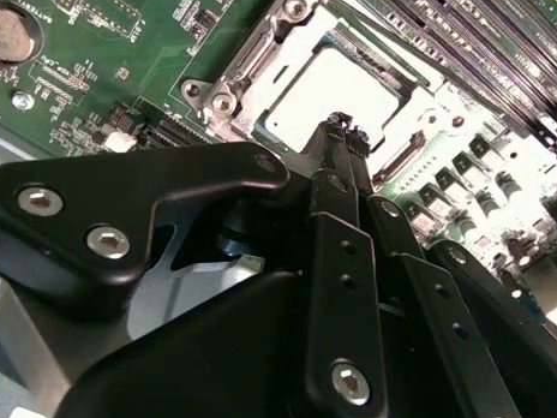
Tell me the distance between the camera and the cpu located at (323, 95).
Answer: approx. 18.0 centimetres
Tell me the distance between the camera and the spot at (507, 417).
Answer: approx. 6.9 centimetres
Quick sanity check: the spot at (414, 341) more than 5 centimetres out from the camera? Return a boolean.
Answer: true
What depth does the camera see the spot at (231, 353) at?
Answer: approx. 7.1 centimetres
How far is the cpu located at (323, 95) to the spot at (171, 356)?
Answer: approx. 13.4 centimetres
What's the depth of the spot at (150, 202) in this frame?
Answer: approx. 8.5 centimetres
Say the depth of the spot at (171, 356).
Answer: approx. 6.6 centimetres
